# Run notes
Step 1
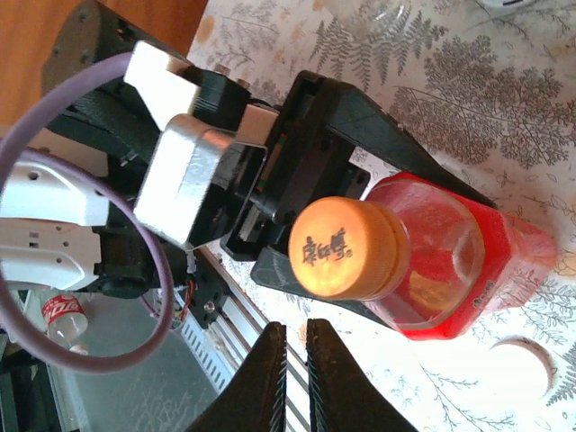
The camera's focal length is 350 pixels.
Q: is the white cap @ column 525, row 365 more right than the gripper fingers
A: yes
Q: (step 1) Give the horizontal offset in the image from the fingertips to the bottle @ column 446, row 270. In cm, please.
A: It comes to 5.0 centimetres right.
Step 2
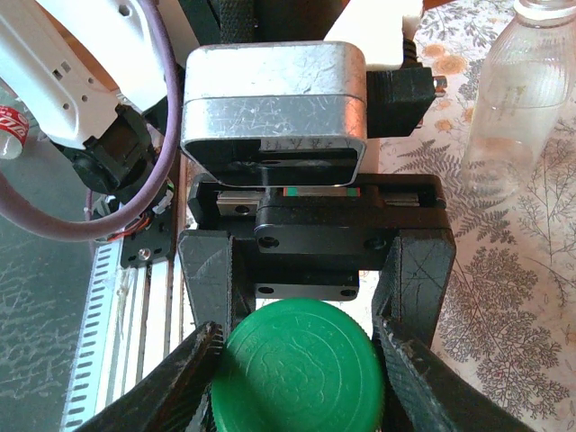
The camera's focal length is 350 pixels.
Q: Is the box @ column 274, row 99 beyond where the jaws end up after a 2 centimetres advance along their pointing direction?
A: no
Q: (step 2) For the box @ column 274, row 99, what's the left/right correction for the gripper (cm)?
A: For the box @ column 274, row 99: 0.5 centimetres left.
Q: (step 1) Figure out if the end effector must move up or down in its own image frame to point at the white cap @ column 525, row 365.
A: Down, in the image.
